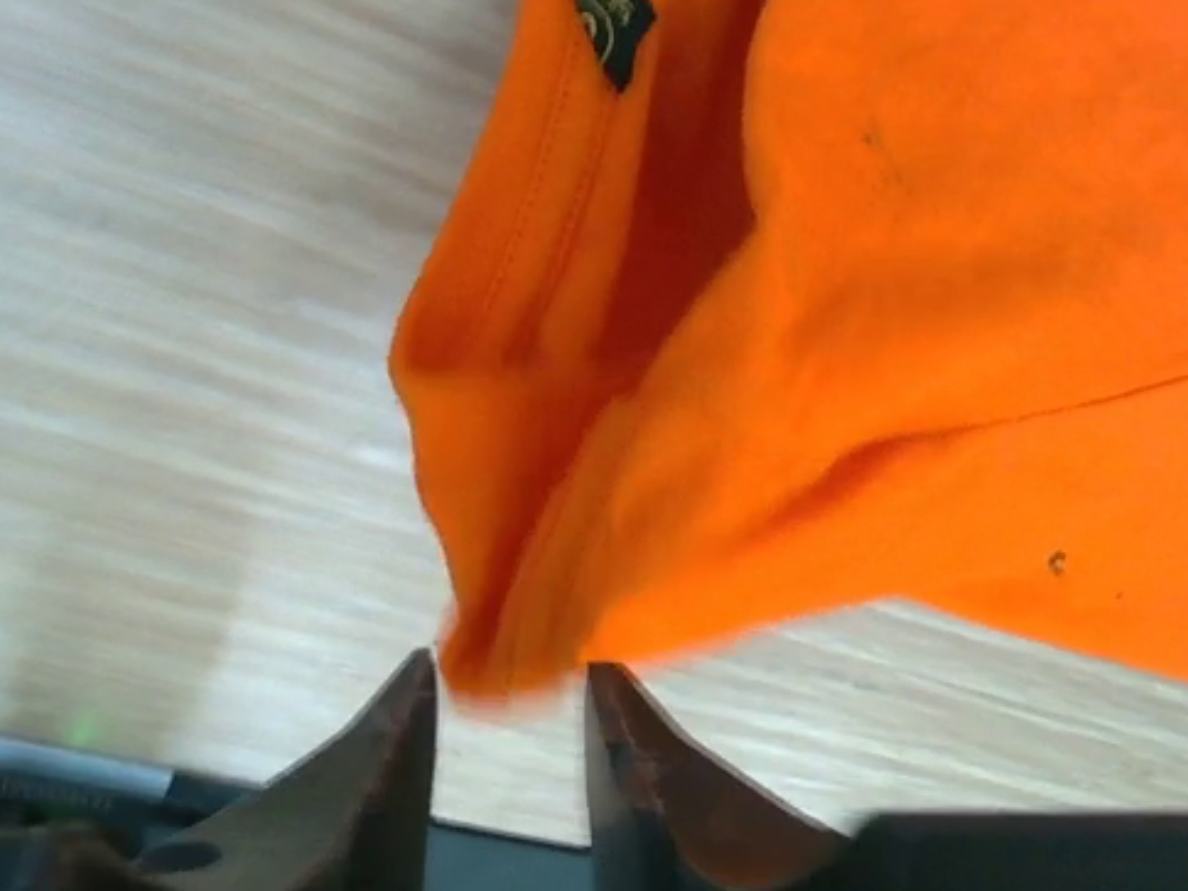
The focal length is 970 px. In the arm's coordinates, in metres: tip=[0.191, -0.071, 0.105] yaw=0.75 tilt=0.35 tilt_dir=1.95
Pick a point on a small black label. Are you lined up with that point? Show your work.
Small black label: at (614, 6)
Where the gripper would land: (487, 529)
Error right in the picture ~ 0.029 m
Error up in the picture ~ 0.087 m
Picture right, in the arm's axes = (cos(yaw), sin(yaw)) = (cos(0.75), sin(0.75)) = (0.732, 0.682)
Picture up, in the arm's axes = (-sin(yaw), cos(yaw)) = (-0.682, 0.732)
Move = error right * picture right + error up * picture up = 0.029 * (0.732, 0.682) + 0.087 * (-0.682, 0.732) = (-0.038, 0.083) m
Goal = tip + move = (0.191, -0.071) + (-0.038, 0.083) = (0.153, 0.012) m
Length of the move = sqrt((-0.038)**2 + 0.083**2) = 0.091 m
Lined up (within 0.02 m)? 0.091 >= 0.02, so no
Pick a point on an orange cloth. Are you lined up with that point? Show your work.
Orange cloth: at (914, 293)
Where the gripper would land: (487, 529)
Error right in the picture ~ 0.100 m
Error up in the picture ~ 0.031 m
Picture right, in the arm's axes = (cos(yaw), sin(yaw)) = (cos(0.75), sin(0.75)) = (0.732, 0.682)
Picture up, in the arm's axes = (-sin(yaw), cos(yaw)) = (-0.682, 0.732)
Move = error right * picture right + error up * picture up = 0.100 * (0.732, 0.682) + 0.031 * (-0.682, 0.732) = (0.052, 0.091) m
Goal = tip + move = (0.191, -0.071) + (0.052, 0.091) = (0.243, 0.020) m
Length of the move = sqrt(0.052**2 + 0.091**2) = 0.105 m
Lined up (within 0.02 m)? 0.105 >= 0.02, so no
